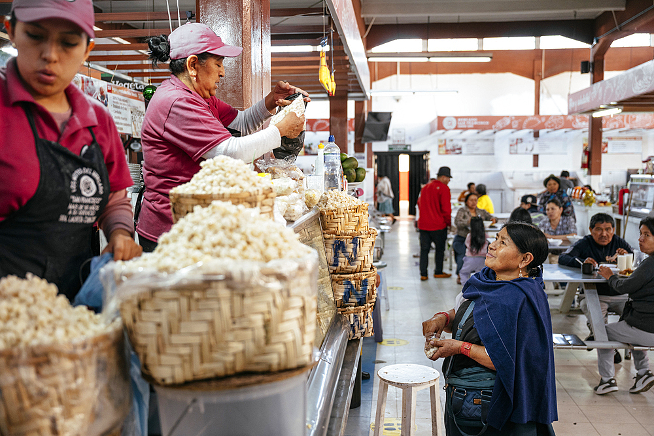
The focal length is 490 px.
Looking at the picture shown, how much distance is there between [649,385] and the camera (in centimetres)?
400

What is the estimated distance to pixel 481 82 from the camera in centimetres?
1777

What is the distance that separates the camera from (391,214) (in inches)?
659

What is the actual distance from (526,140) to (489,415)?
17161mm

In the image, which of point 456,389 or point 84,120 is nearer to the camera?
point 84,120

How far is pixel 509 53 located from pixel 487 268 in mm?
16498

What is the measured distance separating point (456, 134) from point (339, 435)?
16868 millimetres

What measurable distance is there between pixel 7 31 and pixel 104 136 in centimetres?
27

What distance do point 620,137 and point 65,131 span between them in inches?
807

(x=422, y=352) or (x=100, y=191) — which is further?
(x=422, y=352)

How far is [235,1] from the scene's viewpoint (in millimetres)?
2479

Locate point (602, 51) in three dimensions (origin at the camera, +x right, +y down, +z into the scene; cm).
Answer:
(601, -364, 1078)

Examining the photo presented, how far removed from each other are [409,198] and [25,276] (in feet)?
62.3

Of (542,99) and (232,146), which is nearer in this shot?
(232,146)

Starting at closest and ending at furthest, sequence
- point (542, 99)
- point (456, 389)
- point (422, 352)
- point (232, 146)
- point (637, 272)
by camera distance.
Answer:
point (232, 146), point (456, 389), point (637, 272), point (422, 352), point (542, 99)

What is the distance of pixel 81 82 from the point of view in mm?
3840

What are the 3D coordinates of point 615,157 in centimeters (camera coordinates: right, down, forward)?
(1053, -219, 1800)

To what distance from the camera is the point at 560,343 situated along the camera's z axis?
4148 mm

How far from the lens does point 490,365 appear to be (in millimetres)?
2244

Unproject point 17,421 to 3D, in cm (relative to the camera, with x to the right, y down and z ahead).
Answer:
(-47, 31, 75)

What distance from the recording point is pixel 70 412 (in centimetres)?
78

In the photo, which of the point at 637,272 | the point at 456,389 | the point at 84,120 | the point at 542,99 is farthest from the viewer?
the point at 542,99

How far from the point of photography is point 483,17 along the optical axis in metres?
10.2
